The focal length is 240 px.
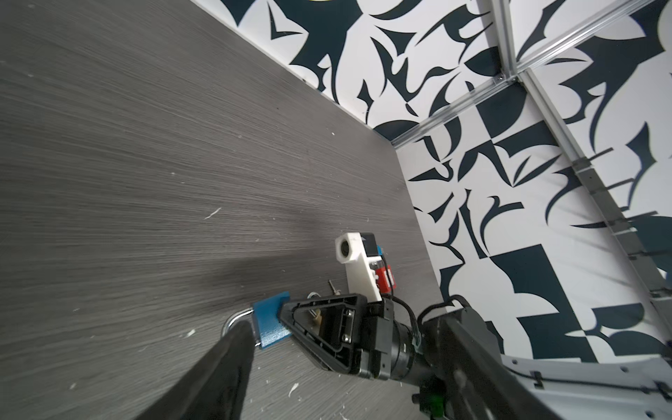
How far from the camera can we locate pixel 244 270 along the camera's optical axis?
28.1 centimetres

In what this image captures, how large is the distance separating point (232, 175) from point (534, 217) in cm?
78.3

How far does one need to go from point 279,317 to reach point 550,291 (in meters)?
0.751

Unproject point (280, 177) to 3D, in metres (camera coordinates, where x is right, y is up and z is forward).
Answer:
(-0.104, 0.036, 0.383)

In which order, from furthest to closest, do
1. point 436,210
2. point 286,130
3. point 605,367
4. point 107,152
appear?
point 436,210, point 286,130, point 605,367, point 107,152

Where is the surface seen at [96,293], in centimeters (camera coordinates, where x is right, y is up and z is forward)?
(-19.4, -6.8, 18.3)

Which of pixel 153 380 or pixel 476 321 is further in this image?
pixel 476 321

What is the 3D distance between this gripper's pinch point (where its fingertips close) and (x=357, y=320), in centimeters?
15.6

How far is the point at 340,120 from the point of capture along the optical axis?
62.5cm

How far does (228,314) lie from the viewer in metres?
0.249

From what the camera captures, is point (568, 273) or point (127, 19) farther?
point (568, 273)

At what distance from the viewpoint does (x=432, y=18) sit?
550 mm

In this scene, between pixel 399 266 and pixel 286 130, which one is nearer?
pixel 286 130

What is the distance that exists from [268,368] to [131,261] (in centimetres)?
17.1

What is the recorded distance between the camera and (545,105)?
2.189 ft

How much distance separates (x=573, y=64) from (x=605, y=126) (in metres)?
0.189

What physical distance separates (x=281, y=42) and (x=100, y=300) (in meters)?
0.512

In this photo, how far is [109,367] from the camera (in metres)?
0.175

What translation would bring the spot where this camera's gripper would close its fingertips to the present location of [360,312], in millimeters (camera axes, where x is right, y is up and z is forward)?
(18, -57, 148)

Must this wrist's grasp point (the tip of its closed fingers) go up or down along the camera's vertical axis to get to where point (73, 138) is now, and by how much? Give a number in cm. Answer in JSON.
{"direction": "up", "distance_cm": 10.1}

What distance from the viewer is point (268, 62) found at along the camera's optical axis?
0.471m

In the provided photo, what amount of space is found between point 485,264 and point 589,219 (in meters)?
0.268

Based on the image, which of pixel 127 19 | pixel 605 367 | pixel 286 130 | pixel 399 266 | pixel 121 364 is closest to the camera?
pixel 121 364

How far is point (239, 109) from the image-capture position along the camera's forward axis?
368 mm

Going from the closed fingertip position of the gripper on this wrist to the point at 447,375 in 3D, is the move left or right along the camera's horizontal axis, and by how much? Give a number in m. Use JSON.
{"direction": "right", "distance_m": 0.039}

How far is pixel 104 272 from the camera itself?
0.627 ft

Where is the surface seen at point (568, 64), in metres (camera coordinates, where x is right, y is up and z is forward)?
(0.636, 0.362, 0.663)
